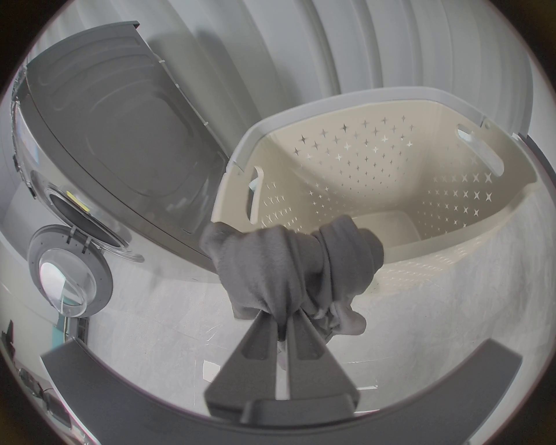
**Relative to the camera, is point (365, 151) nearer than point (345, 195)?**
yep

**In this picture, how far from the camera is point (369, 319)? Round it.**
30 cm

**Which of these two is further from the camera: point (294, 209), point (246, 265)?**
point (294, 209)

**I want to know how far point (217, 346) is from the camera. Round it.**
39 cm

**Give me the range from the camera to point (170, 170). Round it.**
29 cm

**Next, the distance between point (217, 346) and point (345, 195). Round it.**
62 cm

